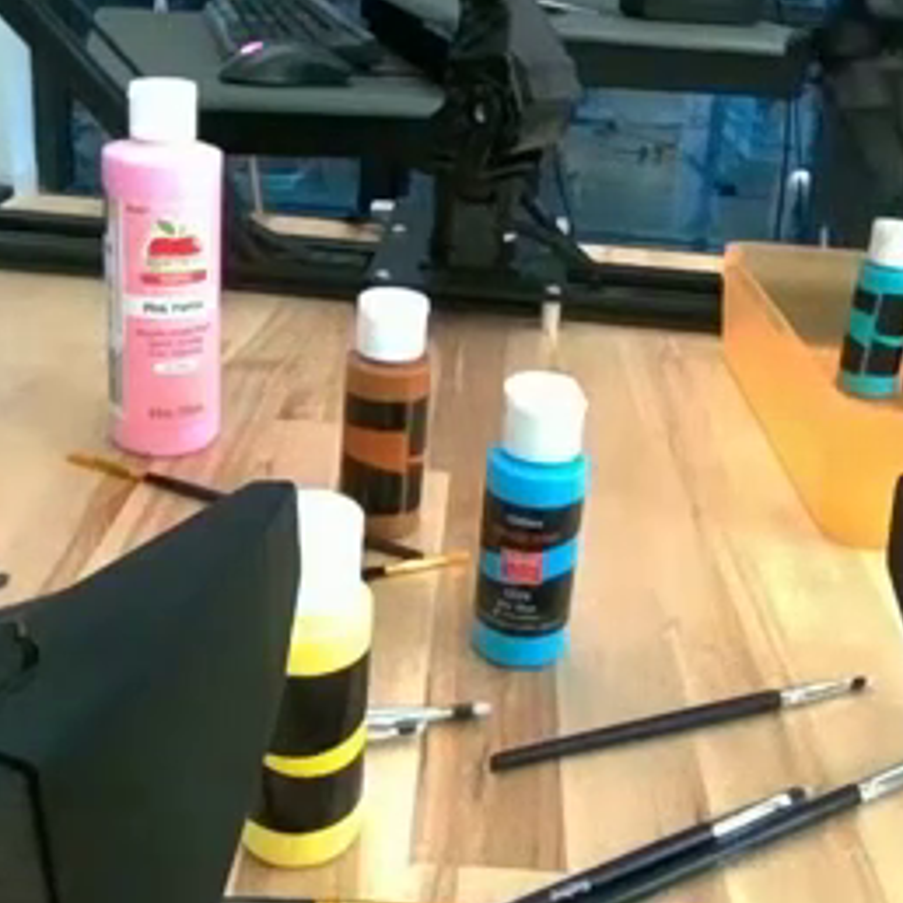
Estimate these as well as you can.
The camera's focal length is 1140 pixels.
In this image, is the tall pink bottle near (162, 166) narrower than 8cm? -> yes
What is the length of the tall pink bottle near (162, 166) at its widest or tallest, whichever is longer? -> around 16.3cm
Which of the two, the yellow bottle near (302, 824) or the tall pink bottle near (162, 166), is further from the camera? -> the tall pink bottle
